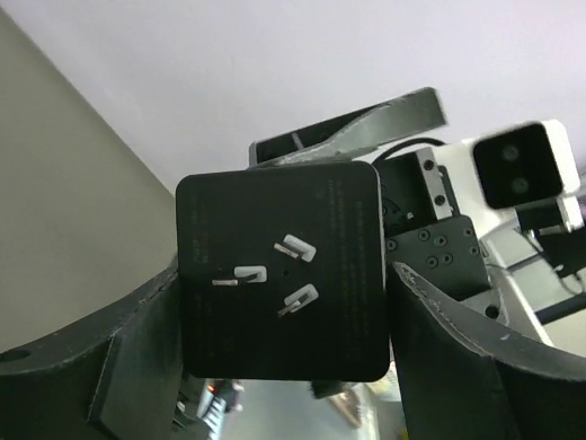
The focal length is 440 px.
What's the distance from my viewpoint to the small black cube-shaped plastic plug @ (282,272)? It's 4.8 in away.
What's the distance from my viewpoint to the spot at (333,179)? It's 4.8 in away.
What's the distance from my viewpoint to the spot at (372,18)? It's 26.4 in away.
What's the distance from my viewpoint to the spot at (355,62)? It's 27.8 in away.
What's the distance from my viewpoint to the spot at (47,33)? It's 27.0 in away.
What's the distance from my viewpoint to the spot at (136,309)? It's 4.0 in away.
